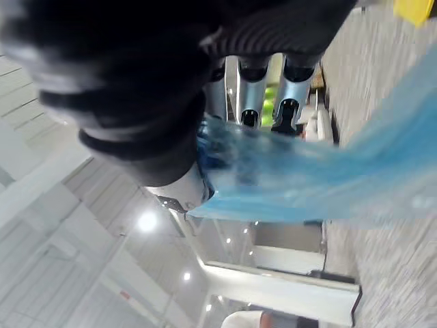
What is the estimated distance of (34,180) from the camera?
7.125 ft

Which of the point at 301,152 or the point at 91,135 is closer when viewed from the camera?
the point at 91,135

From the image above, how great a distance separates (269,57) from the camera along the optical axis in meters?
0.077

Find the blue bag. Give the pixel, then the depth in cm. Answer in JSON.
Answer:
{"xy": [329, 185], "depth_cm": 9.0}

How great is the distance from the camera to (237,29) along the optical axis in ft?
0.174

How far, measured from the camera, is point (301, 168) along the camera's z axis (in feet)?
0.290

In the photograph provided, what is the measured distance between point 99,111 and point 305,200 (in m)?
0.091

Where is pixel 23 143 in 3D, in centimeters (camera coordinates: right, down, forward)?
(-198.6, -28.9, 217.2)

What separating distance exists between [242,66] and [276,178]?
55mm

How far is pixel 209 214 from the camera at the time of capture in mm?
126

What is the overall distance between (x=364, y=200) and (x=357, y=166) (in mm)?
15

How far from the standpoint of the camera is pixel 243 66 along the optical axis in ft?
0.322

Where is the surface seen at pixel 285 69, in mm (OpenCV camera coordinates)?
(35, -48, 97)

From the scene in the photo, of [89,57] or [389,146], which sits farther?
[389,146]

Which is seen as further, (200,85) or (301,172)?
(301,172)

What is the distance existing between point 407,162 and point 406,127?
0.015m

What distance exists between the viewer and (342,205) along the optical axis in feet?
0.305

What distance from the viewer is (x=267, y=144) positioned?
0.092 metres
